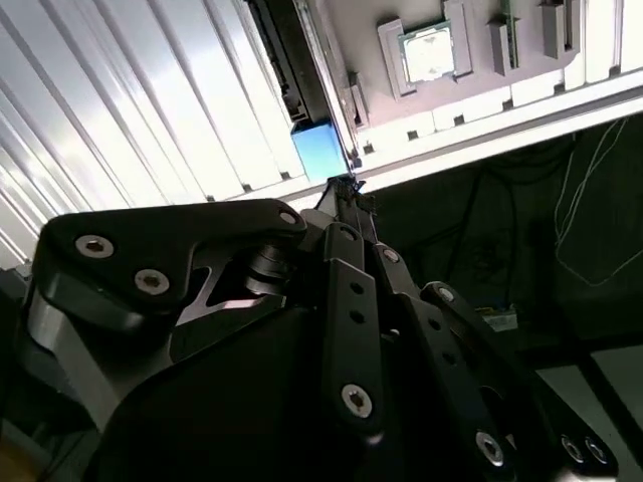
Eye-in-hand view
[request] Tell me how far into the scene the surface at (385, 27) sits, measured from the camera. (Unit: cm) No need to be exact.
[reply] Looks like 28 cm.
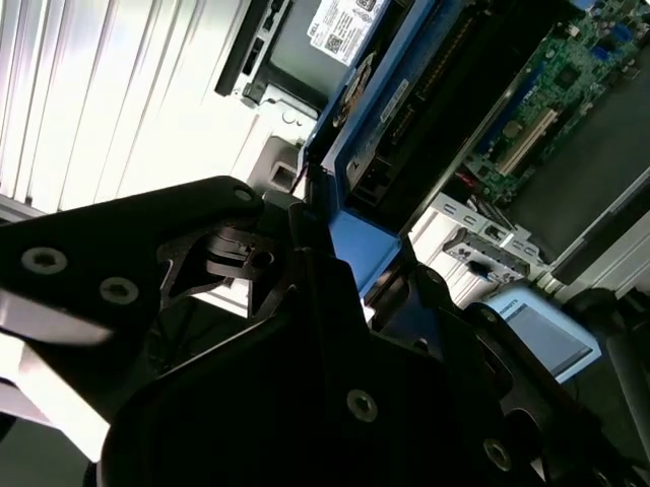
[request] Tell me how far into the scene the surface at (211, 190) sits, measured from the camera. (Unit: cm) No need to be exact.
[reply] Looks like 10 cm.
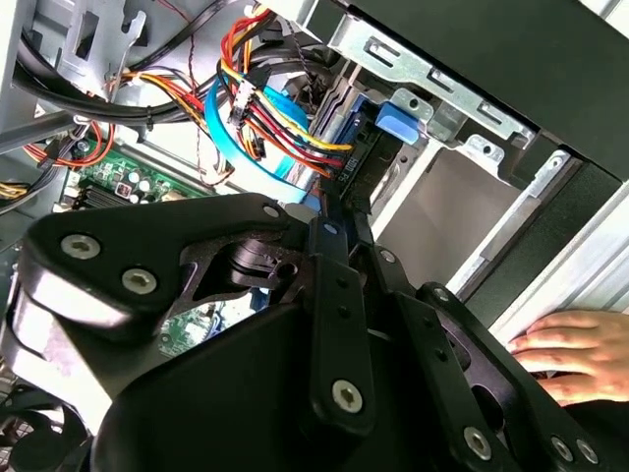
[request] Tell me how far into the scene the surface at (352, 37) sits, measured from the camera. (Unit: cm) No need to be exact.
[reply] Looks like 13 cm.
